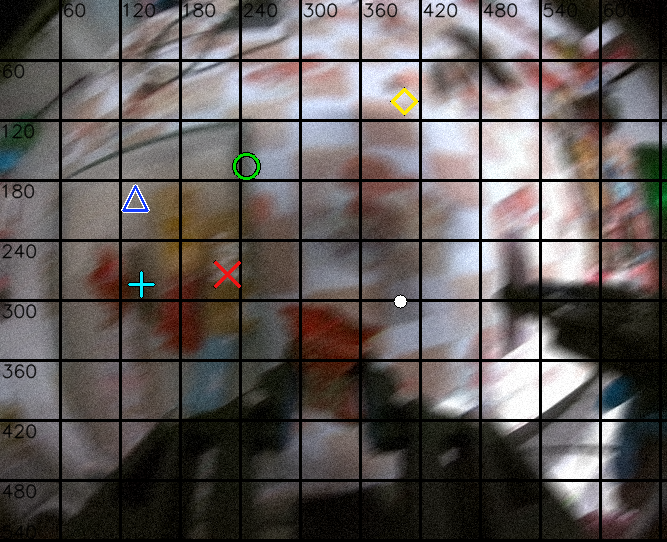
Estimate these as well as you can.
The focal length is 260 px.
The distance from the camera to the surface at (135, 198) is 177 mm.
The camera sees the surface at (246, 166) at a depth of 192 mm.
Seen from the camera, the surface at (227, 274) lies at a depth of 172 mm.
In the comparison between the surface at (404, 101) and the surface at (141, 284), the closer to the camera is the surface at (141, 284).
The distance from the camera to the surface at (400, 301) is 207 mm.
